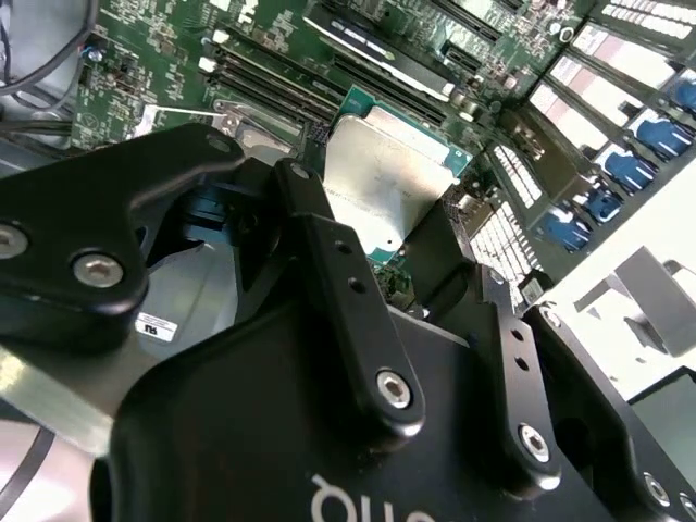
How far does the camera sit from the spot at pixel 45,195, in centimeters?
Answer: Approximately 6.9 centimeters.
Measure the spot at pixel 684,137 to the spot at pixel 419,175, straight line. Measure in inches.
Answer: Approximately 5.4 inches.
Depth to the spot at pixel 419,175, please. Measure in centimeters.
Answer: Approximately 14.9 centimeters.
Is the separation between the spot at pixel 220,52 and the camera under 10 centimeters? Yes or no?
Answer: No.
